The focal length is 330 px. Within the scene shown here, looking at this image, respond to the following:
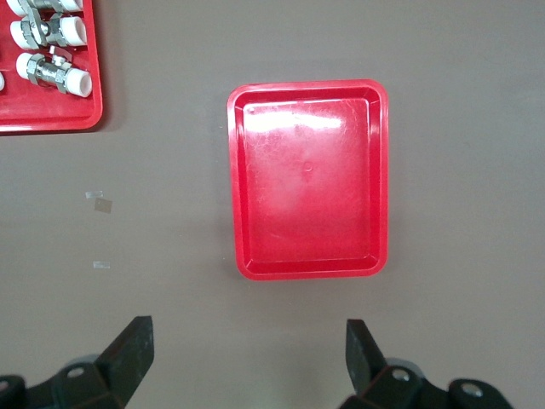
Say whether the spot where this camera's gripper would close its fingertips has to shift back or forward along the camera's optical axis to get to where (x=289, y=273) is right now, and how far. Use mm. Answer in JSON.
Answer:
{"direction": "forward", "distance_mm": 416}

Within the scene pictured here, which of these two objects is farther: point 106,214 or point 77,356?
point 77,356

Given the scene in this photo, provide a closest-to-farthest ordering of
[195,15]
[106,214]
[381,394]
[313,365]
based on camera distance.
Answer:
[381,394], [195,15], [106,214], [313,365]

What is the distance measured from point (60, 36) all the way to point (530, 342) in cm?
98.5

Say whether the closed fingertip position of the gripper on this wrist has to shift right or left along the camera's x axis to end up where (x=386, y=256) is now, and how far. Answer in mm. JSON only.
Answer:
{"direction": "right", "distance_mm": 205}

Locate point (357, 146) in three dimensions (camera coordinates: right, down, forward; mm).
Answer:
(144, -104, 575)

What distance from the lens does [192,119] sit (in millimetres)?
572

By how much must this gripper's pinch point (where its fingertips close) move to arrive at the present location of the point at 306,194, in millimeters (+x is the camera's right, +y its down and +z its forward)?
(67, -80, 424)

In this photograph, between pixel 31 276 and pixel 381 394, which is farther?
pixel 31 276

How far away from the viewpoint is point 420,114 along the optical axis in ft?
1.864

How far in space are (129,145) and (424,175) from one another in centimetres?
52.6

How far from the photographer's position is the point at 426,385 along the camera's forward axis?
104mm

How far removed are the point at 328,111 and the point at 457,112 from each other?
0.225 m

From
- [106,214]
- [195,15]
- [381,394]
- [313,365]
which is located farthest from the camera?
[313,365]

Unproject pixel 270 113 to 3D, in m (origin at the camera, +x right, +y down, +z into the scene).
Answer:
(-0.007, -0.159, 0.568)

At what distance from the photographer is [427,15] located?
0.545 metres

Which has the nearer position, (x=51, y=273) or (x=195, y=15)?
(x=195, y=15)

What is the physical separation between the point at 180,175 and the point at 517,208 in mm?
608

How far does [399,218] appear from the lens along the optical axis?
0.594 meters

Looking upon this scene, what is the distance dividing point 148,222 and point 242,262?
0.188 m

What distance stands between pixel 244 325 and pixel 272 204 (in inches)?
9.39

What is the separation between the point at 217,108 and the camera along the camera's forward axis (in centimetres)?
56.9

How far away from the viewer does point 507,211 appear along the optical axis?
0.591 m

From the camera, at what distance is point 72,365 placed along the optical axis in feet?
0.354

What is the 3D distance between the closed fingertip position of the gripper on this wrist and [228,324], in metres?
0.497

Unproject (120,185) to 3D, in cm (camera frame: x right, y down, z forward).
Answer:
(-27.7, -3.7, 58.9)

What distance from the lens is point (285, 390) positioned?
64.5cm
